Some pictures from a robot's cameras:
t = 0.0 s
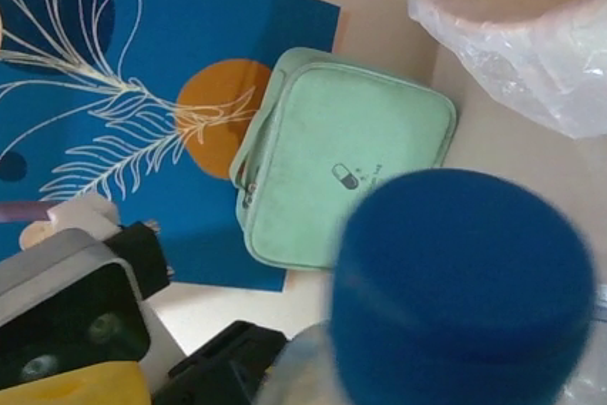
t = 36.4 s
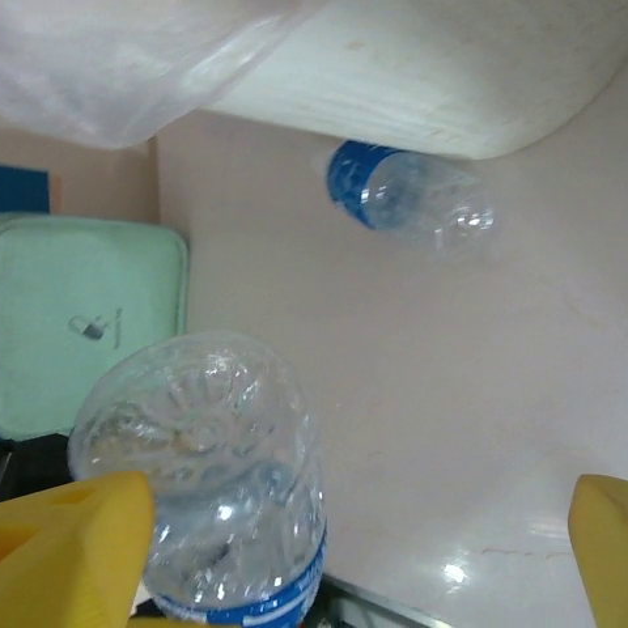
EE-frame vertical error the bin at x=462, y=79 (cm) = up 6.3
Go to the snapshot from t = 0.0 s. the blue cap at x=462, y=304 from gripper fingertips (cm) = 4.6
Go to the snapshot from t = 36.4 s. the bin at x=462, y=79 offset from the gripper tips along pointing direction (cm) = 19.2
